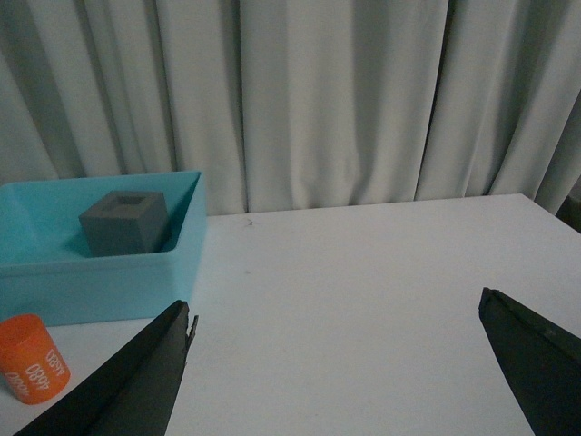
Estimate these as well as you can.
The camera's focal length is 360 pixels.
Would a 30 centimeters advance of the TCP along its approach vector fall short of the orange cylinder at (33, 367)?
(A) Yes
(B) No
(B)
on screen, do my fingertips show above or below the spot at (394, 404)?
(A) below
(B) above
(B)
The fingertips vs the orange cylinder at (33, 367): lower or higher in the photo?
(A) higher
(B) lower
(A)
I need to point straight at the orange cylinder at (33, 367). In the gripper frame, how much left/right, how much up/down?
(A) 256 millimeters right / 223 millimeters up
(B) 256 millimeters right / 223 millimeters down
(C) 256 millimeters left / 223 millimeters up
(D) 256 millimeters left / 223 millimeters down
(D)
